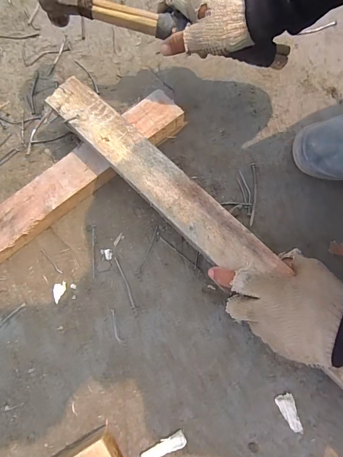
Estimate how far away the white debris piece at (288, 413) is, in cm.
43.6
